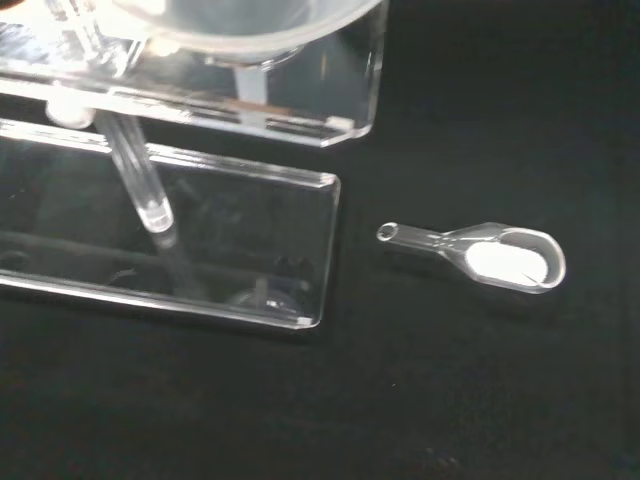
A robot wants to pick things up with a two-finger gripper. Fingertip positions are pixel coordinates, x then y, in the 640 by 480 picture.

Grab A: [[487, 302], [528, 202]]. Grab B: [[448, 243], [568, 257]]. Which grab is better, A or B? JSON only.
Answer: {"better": "A", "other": "slips"}

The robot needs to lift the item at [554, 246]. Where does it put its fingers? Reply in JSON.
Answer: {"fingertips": [[486, 282], [505, 216]]}

